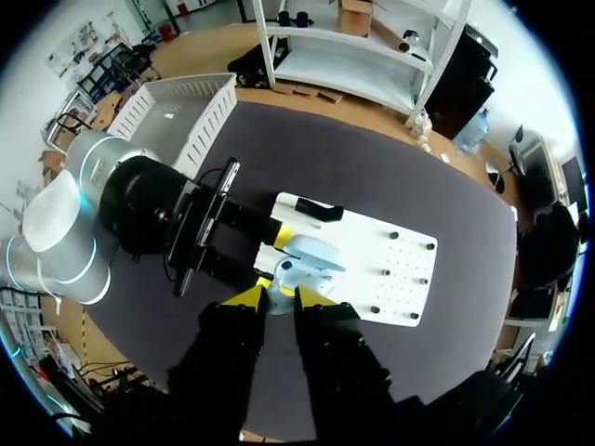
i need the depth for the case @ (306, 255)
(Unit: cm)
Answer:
about 13.3cm
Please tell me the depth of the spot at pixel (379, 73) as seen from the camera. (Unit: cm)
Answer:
about 116.7cm
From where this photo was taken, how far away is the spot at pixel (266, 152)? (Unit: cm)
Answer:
about 34.7cm
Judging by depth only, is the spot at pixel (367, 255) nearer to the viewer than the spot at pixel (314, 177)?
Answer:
yep
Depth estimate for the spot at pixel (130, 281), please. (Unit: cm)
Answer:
about 29.6cm
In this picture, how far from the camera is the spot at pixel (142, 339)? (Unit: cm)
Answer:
about 26.3cm
